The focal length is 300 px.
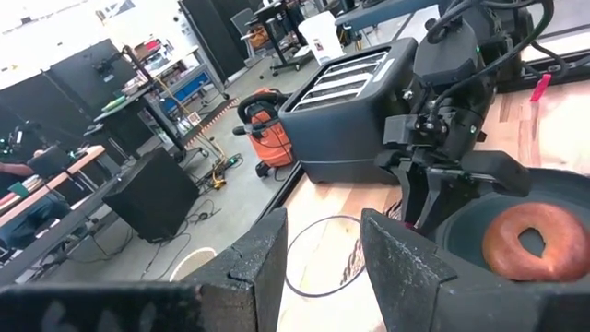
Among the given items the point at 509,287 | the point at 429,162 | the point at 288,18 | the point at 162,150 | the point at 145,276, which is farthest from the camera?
the point at 288,18

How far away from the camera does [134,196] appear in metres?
2.198

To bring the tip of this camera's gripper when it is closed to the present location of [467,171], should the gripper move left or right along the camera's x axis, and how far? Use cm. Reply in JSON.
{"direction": "right", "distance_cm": 16.1}

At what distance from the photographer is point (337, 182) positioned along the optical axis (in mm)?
590

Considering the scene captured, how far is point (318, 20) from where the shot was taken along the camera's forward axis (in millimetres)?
3595

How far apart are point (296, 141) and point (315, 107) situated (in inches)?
3.43

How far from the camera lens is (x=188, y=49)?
4.893m

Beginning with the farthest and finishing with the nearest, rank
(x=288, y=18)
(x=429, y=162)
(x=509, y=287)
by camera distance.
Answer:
(x=288, y=18), (x=429, y=162), (x=509, y=287)

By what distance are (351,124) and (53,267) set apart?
10.803 feet

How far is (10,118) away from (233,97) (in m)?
2.773

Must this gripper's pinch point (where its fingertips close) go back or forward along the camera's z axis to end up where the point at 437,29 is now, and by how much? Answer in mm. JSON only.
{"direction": "forward", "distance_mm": 205}

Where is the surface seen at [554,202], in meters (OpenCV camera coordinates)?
(0.294, 0.038, 0.338)

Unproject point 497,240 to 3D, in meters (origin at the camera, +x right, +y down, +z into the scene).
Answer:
(0.225, 0.080, 0.333)

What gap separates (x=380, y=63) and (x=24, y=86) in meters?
3.516

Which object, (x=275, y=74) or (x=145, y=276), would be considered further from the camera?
(x=275, y=74)

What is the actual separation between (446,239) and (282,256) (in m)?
0.343

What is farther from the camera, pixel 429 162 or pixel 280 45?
pixel 280 45

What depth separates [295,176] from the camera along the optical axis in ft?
2.132

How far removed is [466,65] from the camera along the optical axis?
11.57 inches

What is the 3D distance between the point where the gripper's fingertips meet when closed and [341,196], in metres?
0.451

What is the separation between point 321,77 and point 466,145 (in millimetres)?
358

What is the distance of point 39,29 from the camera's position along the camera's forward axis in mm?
3521

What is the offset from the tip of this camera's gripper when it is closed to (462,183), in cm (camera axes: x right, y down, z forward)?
(16.7, -0.3, 21.0)

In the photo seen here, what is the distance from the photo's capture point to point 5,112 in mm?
2638

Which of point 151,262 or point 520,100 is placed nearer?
point 520,100

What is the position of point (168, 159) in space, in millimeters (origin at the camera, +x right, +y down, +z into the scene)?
(-1128, -86, 2594)

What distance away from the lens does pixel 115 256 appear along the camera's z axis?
264.5 centimetres
